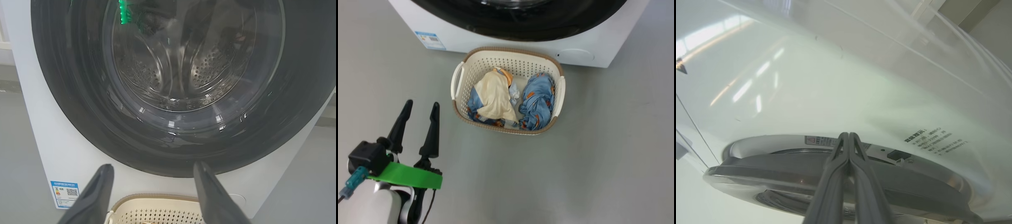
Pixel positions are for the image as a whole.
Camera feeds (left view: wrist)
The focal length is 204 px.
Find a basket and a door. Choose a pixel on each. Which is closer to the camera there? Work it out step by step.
Basket: pixel (151, 213), depth ≈ 51.2 cm
Door: pixel (73, 92), depth ≈ 33.2 cm
Comparison: 33.2 < 51.2
Closer to the camera: door
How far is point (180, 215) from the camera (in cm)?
52.0
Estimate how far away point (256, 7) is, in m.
0.305
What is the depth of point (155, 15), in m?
0.331
